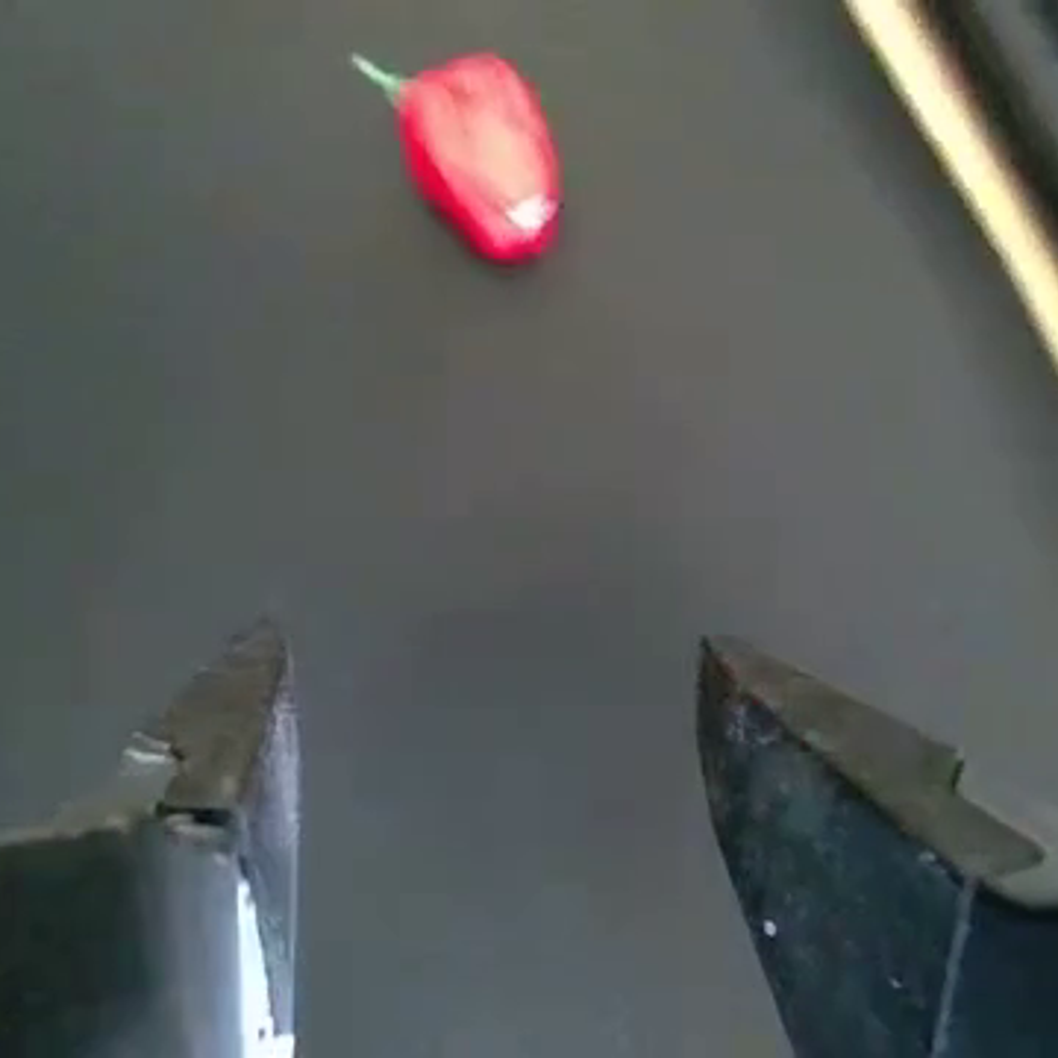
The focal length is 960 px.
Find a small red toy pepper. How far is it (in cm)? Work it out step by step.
Location: (477, 133)
Edge pixels: (438, 67), (534, 255)
Size in the image = sqrt((534 - 438)**2 + (255 - 67)**2) = 211 px
Real size ~ 4.2 cm
Distance = focal length * real size / size in the image = 960 * 4.2 / 211 = 19.1 cm
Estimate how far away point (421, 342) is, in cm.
20.5
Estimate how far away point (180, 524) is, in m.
0.211
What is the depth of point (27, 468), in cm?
21.7
